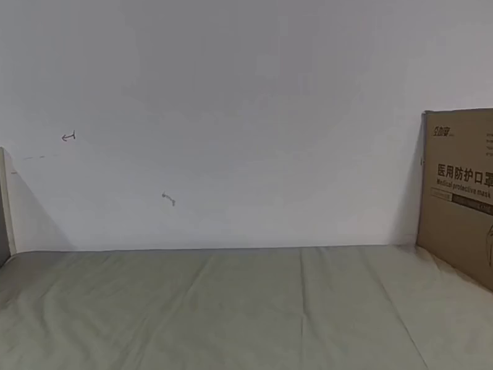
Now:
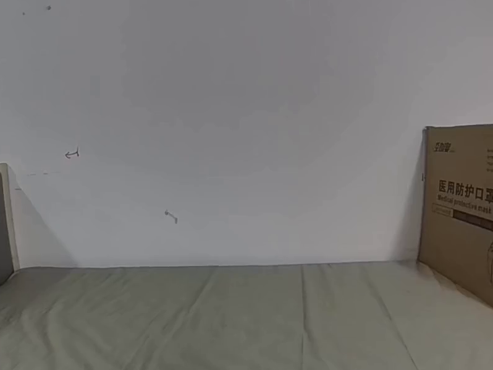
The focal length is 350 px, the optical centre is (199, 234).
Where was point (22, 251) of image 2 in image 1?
[18, 235]
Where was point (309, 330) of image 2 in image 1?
[308, 311]
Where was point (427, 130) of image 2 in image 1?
[426, 115]
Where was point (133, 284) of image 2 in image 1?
[131, 267]
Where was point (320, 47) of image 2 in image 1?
[319, 30]
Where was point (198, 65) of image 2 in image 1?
[196, 46]
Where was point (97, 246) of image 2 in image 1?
[94, 229]
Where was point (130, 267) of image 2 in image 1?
[127, 250]
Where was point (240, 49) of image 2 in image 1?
[238, 30]
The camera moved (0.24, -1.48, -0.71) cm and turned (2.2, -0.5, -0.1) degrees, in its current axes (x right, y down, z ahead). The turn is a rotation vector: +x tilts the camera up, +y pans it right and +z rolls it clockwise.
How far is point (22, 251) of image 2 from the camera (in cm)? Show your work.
Same point in image 1: (18, 235)
Lens distortion: too large to triangulate
Depth ≈ 121.1 cm
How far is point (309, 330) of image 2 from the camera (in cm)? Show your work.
Same point in image 1: (308, 311)
Lens distortion: too large to triangulate
Depth ≈ 71.6 cm
